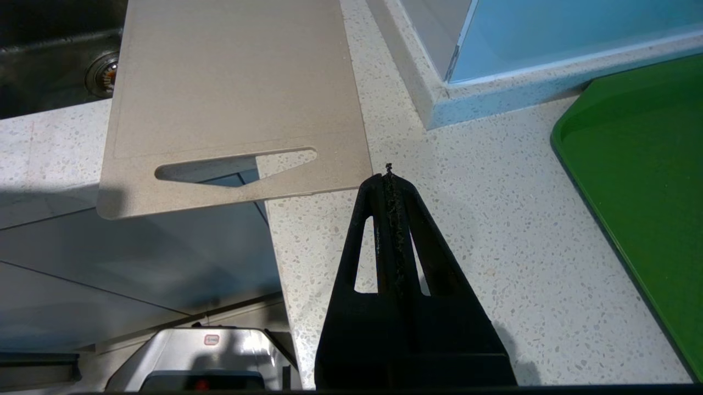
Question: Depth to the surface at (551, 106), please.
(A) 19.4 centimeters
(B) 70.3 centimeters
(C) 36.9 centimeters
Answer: (C) 36.9 centimeters

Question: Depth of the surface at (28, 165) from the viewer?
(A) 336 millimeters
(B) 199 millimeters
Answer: (A) 336 millimeters

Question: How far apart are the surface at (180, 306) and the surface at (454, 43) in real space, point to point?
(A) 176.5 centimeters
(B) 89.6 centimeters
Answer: (B) 89.6 centimeters

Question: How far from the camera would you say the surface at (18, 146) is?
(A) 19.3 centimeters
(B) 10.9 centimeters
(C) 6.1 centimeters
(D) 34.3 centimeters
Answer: (D) 34.3 centimeters

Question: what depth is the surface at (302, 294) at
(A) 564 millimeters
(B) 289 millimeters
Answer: (B) 289 millimeters

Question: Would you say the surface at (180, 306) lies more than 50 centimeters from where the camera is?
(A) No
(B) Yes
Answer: (B) Yes

